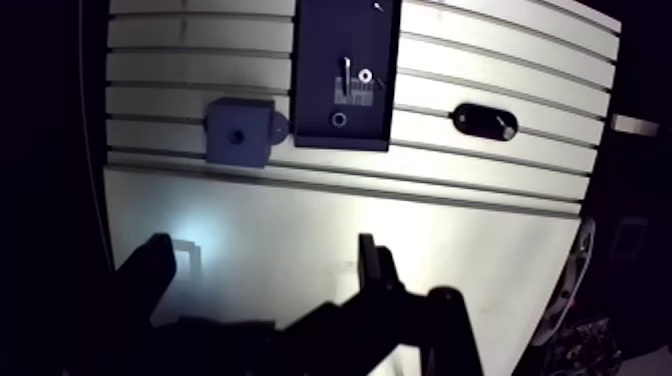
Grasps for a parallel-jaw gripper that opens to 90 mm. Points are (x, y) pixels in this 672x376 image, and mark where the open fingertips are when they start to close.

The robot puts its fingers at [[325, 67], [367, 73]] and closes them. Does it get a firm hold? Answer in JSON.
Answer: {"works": true}

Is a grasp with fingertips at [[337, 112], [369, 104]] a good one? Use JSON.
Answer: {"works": false, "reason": "misses"}

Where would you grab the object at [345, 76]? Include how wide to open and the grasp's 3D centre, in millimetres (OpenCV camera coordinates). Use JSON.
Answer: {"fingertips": [[333, 77], [359, 77]], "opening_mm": 34, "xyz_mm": [18, -158, 484]}

